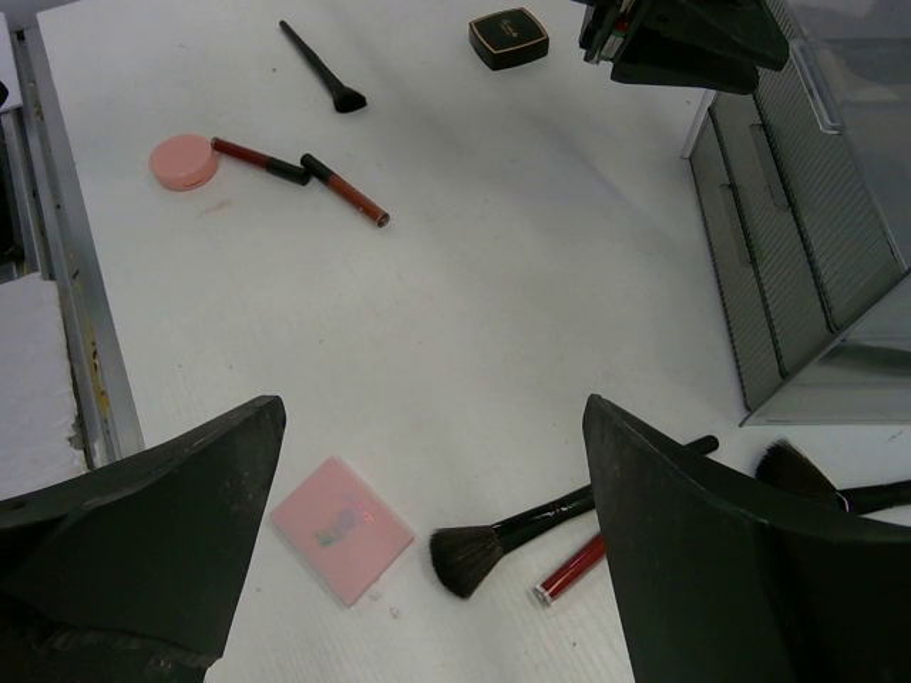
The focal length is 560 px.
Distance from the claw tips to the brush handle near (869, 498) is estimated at thirty-one centimetres.
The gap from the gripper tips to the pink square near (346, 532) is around twenty-two centimetres.
